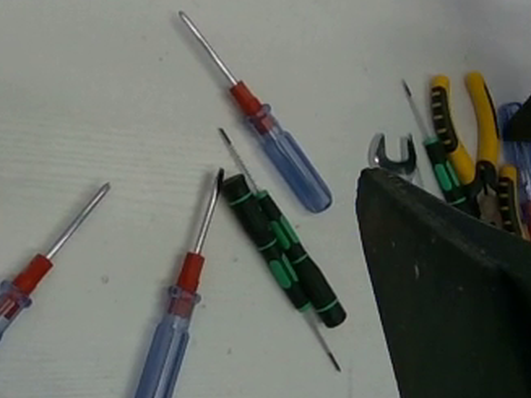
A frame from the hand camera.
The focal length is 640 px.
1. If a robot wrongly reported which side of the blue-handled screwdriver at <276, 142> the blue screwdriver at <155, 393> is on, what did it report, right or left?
right
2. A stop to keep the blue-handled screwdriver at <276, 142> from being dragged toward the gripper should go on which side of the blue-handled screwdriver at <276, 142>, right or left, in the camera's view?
left
